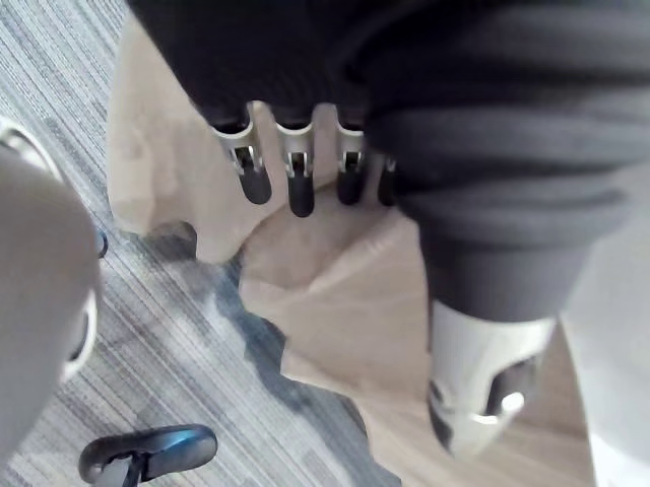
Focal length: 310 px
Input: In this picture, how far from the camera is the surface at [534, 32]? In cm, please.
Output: 3.9 centimeters
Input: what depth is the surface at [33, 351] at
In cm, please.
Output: 11.3 centimeters
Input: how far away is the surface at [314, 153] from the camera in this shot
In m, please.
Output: 0.149 meters
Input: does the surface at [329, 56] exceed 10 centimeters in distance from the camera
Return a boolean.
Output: False
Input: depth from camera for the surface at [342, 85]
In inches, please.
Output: 2.5 inches
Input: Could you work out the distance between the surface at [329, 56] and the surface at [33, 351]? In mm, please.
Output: 144 millimeters
